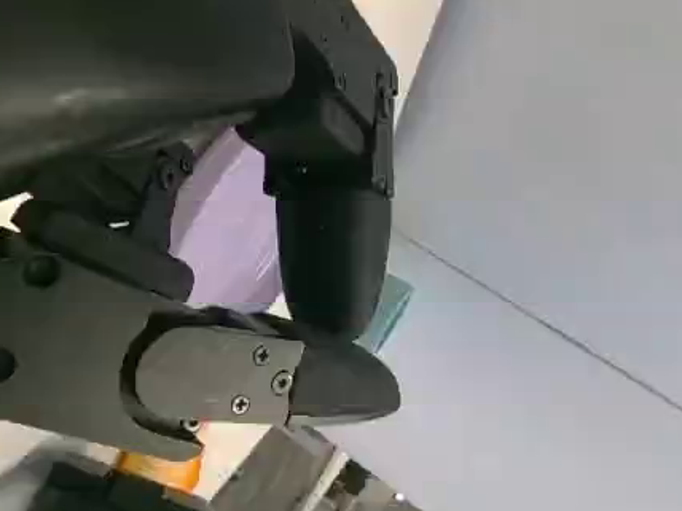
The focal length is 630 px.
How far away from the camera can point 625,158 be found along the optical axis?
51.9cm

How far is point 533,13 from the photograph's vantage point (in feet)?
1.69

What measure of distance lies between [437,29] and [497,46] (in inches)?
2.30

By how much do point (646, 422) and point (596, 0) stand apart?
377 millimetres

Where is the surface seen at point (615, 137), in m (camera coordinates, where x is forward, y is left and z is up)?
(0.518, -0.221, 0.096)

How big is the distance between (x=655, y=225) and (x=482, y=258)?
15.5 cm

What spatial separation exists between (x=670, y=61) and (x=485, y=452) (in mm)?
440

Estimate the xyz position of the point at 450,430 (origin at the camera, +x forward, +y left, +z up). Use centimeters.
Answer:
(72.1, -12.3, -20.0)

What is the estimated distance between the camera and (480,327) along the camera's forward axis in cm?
65.0

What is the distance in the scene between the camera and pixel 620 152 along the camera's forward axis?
519mm

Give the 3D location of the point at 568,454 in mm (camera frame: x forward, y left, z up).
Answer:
(651, -230, -204)

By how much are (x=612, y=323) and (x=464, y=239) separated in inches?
6.01

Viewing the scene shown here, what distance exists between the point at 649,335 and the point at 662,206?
0.388 feet

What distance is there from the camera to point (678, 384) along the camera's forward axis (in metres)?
0.56

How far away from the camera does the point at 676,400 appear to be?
1.874ft

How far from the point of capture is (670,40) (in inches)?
18.57

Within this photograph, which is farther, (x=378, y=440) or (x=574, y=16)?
(x=378, y=440)

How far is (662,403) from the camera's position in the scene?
0.58 metres

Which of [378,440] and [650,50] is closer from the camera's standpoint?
[650,50]

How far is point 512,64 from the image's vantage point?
53.9 cm
